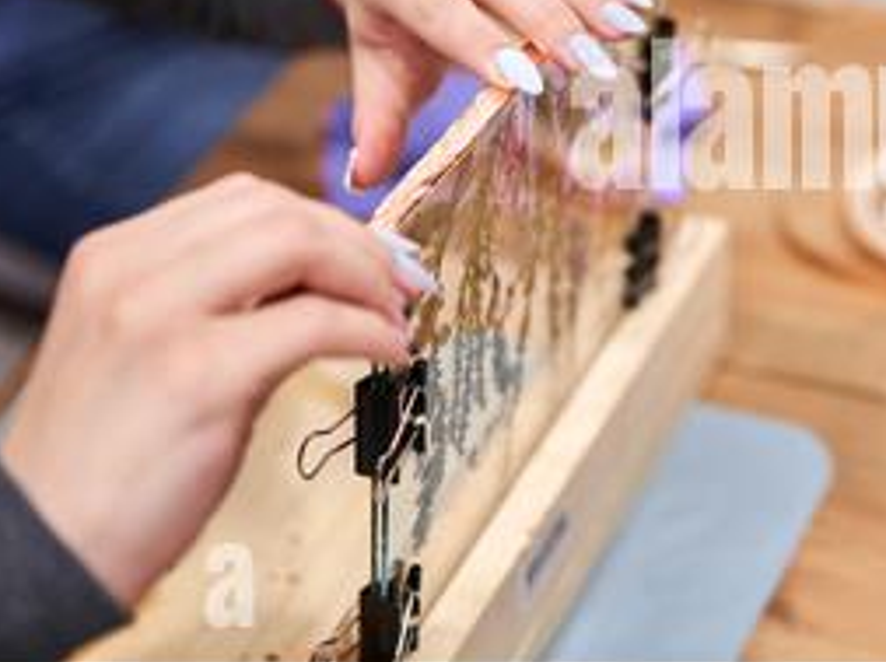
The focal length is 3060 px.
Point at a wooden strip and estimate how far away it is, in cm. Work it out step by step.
Position in the image: (586, 467)
Edge pixels: (460, 660), (726, 232)
Span in pixels = √((726 - 460)² + (660 - 232)²) = 504 px
Real span ≈ 14.9 cm
Distance from the camera = focal length · real span / span in pixels = 3060 · 14.9 / 504 = 90.5 cm
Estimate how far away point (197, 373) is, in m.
0.715
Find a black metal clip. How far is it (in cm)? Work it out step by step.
Position in the image: (390, 418)
Edge pixels: (369, 474), (418, 359)
Span in pixels = √((418 - 369)² + (474 - 359)²) = 125 px
Real span ≈ 3.2 cm
Distance from the camera = focal length · real span / span in pixels = 3060 · 3.2 / 125 = 78.3 cm
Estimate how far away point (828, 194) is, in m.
1.058
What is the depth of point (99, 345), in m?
0.717
